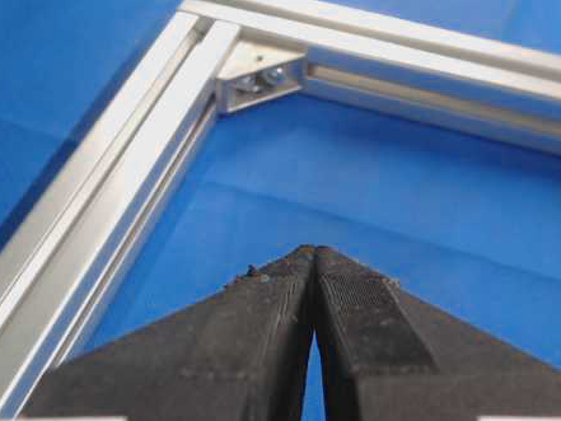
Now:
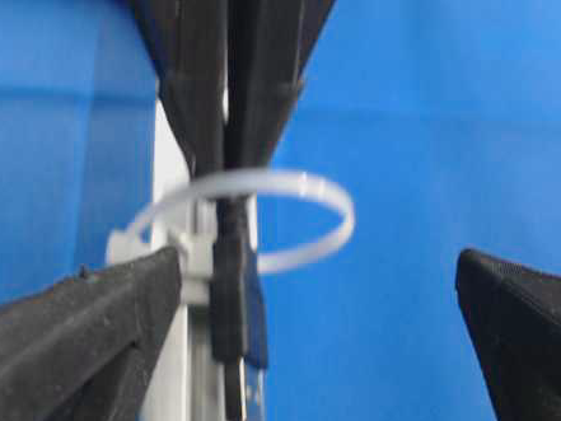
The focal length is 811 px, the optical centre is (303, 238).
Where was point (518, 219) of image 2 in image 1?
out of view
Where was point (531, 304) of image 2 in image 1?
on the gripper
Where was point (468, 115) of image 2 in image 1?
out of view
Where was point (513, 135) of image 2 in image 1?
out of view
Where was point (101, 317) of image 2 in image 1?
on the gripper
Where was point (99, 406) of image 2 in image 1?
on the gripper
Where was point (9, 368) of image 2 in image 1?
on the gripper
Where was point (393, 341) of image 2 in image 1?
out of view
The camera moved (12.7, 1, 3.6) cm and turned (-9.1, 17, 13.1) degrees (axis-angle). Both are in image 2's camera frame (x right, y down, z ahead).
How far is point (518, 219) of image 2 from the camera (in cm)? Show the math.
Match in image 1: out of view, so can't triangulate
Estimated depth ≈ 26.7 cm
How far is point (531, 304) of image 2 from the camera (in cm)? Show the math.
Match in image 1: it moves with the camera, so can't triangulate
Estimated depth ≈ 11.5 cm
